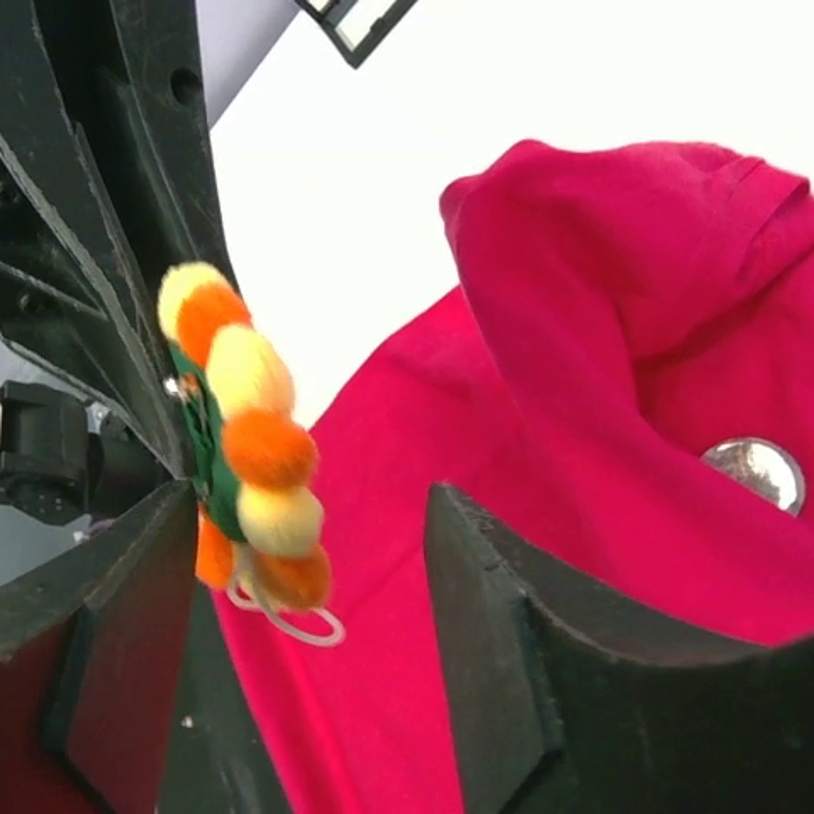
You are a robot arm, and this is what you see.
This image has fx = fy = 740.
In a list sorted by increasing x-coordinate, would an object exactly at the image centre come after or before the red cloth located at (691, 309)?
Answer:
Before
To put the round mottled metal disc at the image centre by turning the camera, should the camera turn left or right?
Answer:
Right
